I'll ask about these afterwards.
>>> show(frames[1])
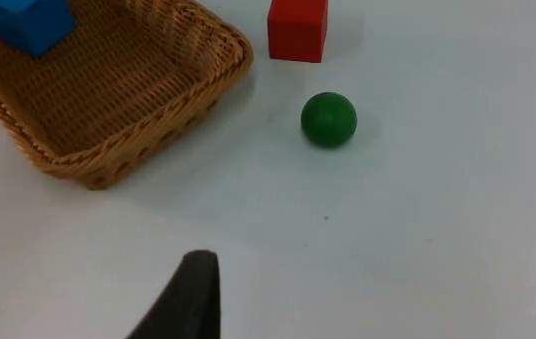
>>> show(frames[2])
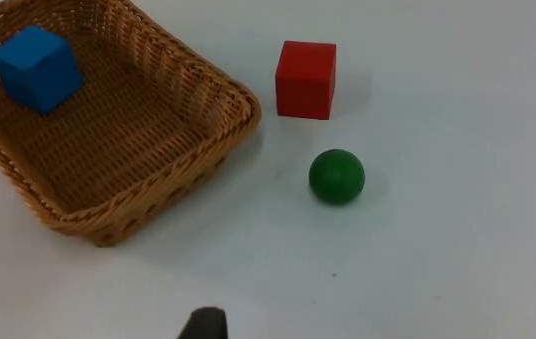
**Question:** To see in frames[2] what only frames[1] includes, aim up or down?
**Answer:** Down.

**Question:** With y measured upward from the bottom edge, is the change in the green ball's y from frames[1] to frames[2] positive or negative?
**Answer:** Negative.

